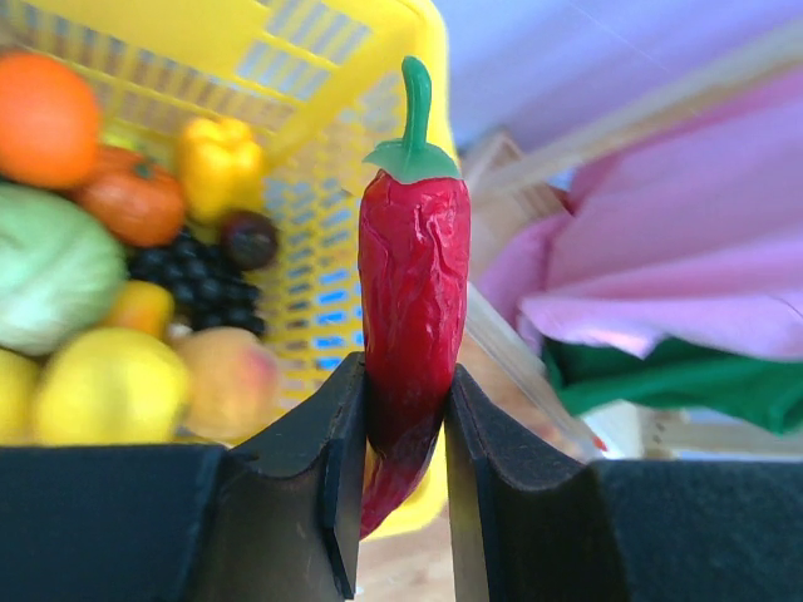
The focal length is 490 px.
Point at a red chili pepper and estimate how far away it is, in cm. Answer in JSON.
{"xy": [417, 207], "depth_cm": 9.9}
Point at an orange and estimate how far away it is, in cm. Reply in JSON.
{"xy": [48, 107], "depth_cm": 26.7}
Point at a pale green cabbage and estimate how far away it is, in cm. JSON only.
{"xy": [63, 266], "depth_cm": 26.9}
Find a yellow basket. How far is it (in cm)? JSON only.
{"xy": [305, 69], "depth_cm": 35.3}
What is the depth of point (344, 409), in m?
0.099
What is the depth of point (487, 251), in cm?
65.4
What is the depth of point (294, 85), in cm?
36.8
